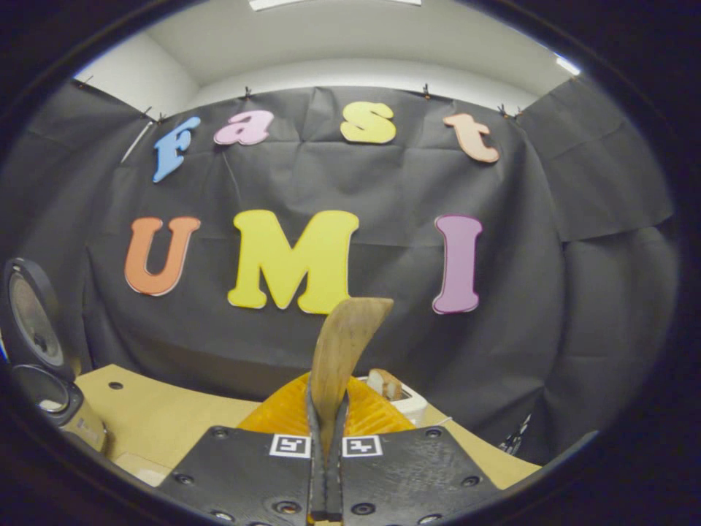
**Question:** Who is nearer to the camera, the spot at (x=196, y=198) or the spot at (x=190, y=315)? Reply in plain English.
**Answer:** It looks like the spot at (x=190, y=315) is nearer.

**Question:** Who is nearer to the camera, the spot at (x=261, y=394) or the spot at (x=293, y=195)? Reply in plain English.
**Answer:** It looks like the spot at (x=261, y=394) is nearer.

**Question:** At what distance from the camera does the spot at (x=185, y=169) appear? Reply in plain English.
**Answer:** Depth: 27.3 in.

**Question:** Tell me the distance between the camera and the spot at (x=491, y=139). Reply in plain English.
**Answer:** Roughly 28.4 in from the viewpoint.

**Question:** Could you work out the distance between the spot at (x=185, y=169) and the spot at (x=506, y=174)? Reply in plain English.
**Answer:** 46.5 in or so.

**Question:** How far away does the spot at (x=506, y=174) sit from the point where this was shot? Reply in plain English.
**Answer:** It's about 26.9 in away.

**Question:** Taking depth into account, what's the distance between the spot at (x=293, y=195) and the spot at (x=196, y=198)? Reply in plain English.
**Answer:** My estimate is 13.7 in.

